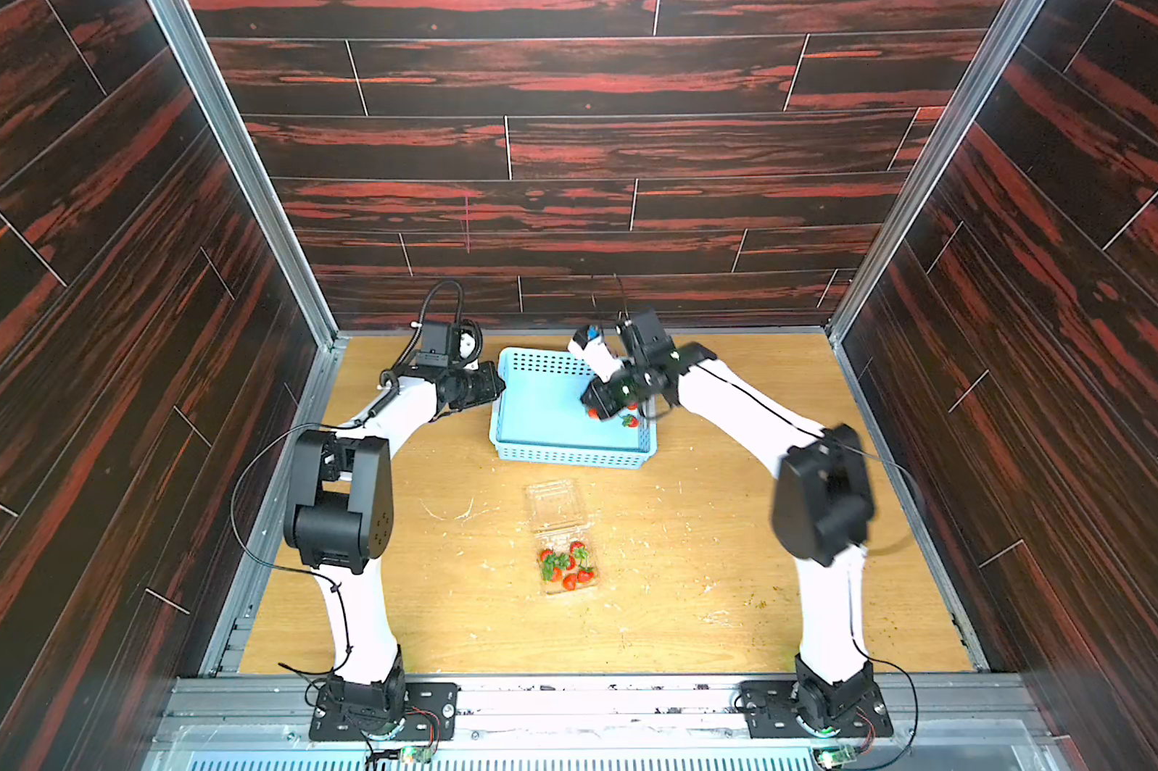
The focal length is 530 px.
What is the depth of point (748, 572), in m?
0.88
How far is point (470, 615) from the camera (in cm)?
84.6
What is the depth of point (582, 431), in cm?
103.4
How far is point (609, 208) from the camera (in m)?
1.00
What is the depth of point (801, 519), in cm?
53.6
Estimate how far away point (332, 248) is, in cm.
107.4
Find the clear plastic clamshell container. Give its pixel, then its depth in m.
(570, 561), 0.877 m
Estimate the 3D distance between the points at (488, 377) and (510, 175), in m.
0.36
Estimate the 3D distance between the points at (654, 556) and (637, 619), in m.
0.11
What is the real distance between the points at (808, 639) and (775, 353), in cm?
67.4
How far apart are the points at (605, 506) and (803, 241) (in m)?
0.65
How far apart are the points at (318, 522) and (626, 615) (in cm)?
51.7
